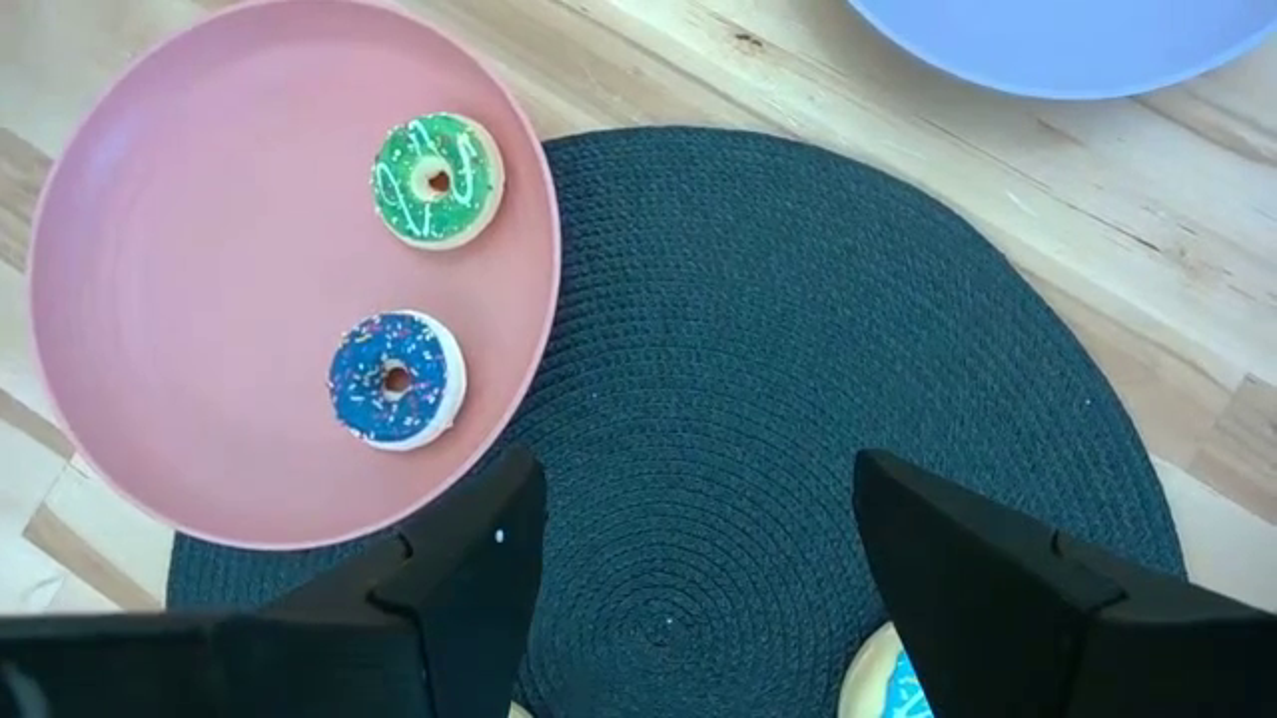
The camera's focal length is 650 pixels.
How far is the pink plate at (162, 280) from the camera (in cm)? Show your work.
True span ≈ 19.6 cm
Edge pixels: (98, 469), (489, 79)
Span in pixels = √((489 - 98)² + (469 - 79)²) = 552 px
Depth = focal length × true span / span in pixels = 650 × 19.6 / 552 = 23.1 cm
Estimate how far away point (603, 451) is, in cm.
24.6
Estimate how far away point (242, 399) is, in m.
0.25
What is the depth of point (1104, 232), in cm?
24.0
